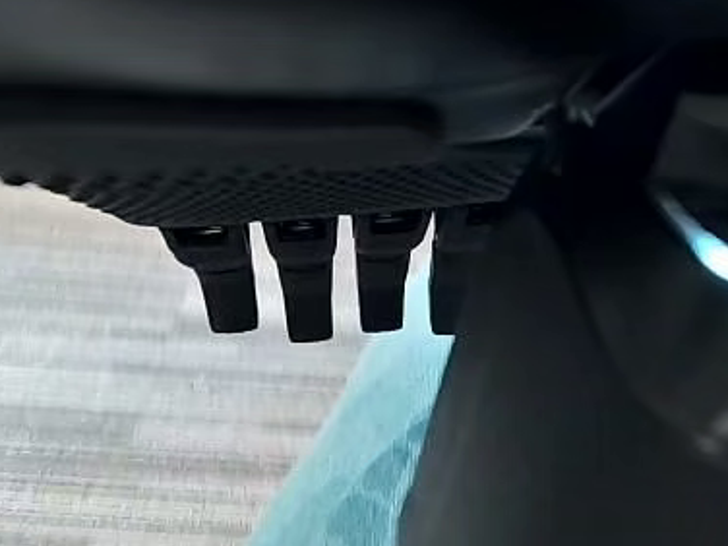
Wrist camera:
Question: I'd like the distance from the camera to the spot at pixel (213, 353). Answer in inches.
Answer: The spot at pixel (213, 353) sits about 29in away.

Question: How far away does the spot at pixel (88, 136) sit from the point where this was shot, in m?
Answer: Somewhere near 0.06m.

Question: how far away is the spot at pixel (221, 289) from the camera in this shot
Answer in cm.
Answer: 15cm, roughly.

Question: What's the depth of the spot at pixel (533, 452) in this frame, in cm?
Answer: Maybe 6cm.

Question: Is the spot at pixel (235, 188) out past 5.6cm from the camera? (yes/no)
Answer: yes

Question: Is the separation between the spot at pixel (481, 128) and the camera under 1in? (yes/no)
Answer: no

